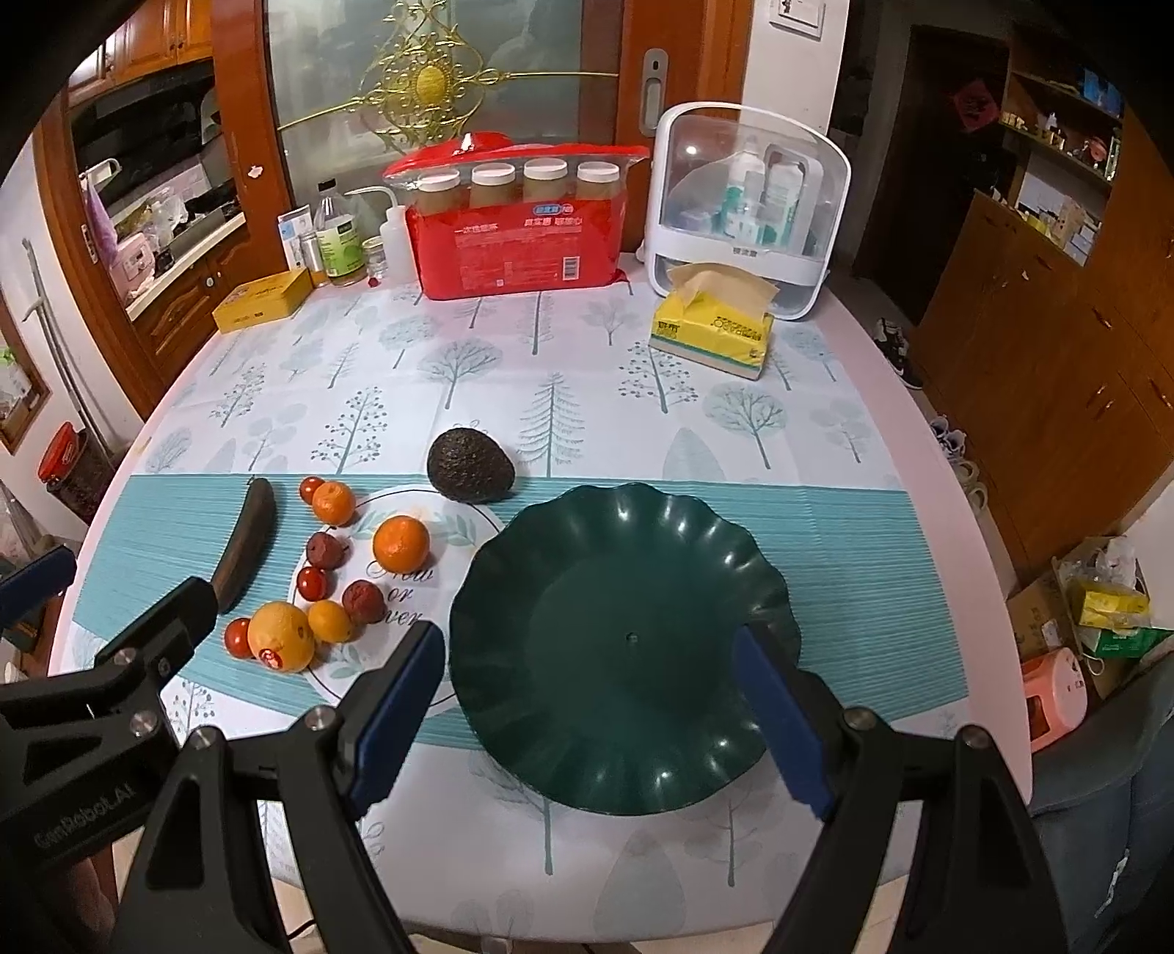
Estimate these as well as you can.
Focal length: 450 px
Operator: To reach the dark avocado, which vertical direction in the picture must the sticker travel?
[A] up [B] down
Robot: [A]
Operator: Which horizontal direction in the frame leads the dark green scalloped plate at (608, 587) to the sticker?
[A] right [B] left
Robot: [B]
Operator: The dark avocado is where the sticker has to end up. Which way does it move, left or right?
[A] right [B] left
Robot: [A]
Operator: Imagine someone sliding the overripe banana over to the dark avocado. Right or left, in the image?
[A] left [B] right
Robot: [B]
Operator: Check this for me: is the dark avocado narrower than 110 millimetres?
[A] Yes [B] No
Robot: [A]
